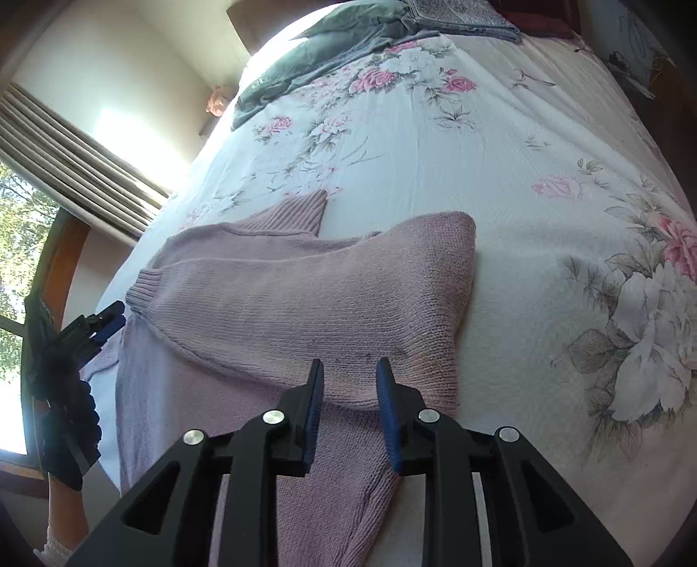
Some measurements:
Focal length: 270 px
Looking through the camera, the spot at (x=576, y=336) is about 129 mm away.
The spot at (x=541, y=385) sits 120 mm from the camera.
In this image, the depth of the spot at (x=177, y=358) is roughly 232 mm.
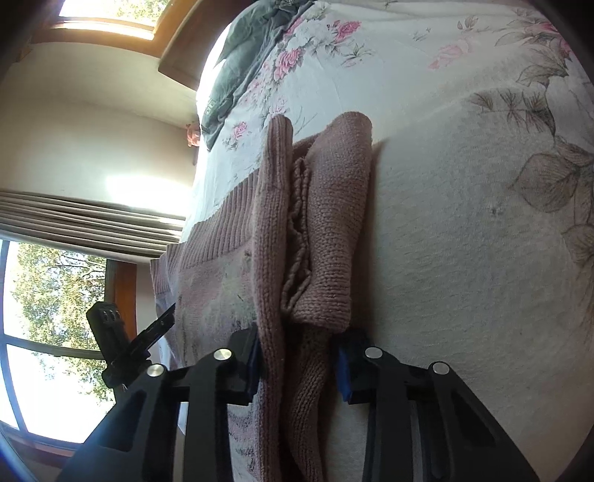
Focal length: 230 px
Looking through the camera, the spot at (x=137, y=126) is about 1341 mm away.
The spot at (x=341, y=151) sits 127 mm from the camera.
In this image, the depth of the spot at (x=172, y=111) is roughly 1458 mm.
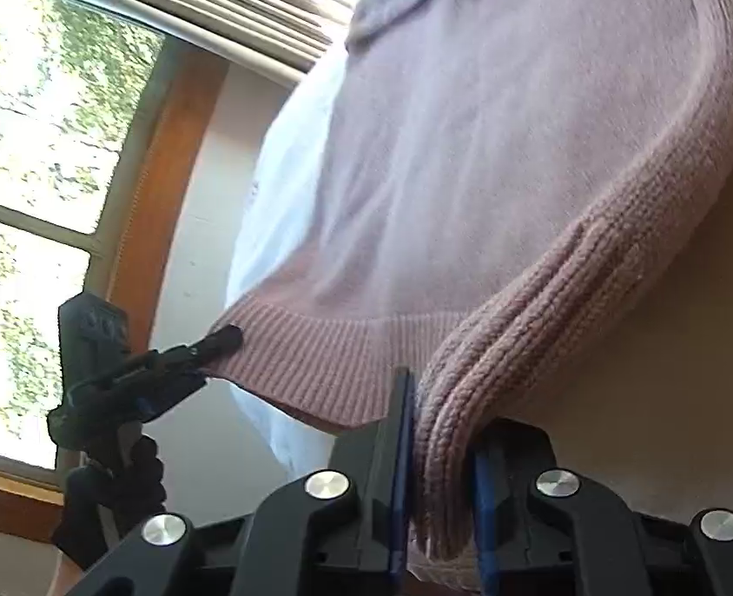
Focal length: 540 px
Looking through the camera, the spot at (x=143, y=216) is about 1357 mm away.
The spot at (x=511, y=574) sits 67 mm from the camera.
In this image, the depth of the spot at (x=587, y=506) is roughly 71 mm.
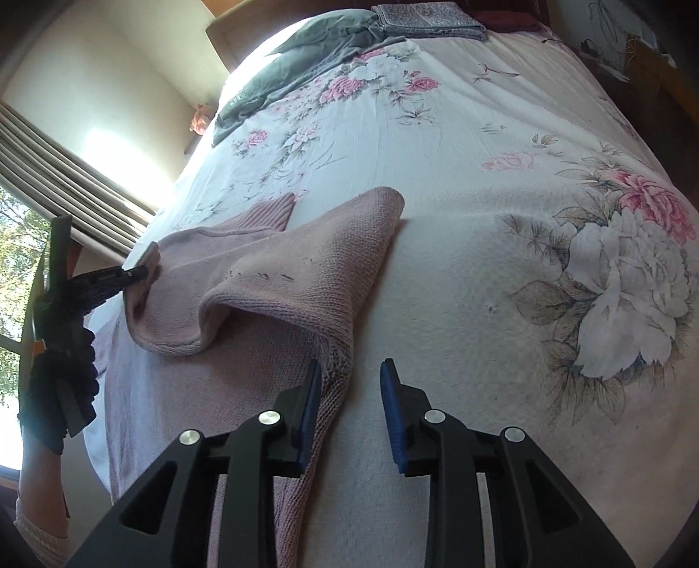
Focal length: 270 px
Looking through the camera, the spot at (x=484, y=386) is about 124 mm away.
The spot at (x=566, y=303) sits 139 mm from the camera.
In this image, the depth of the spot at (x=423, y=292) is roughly 158 mm.
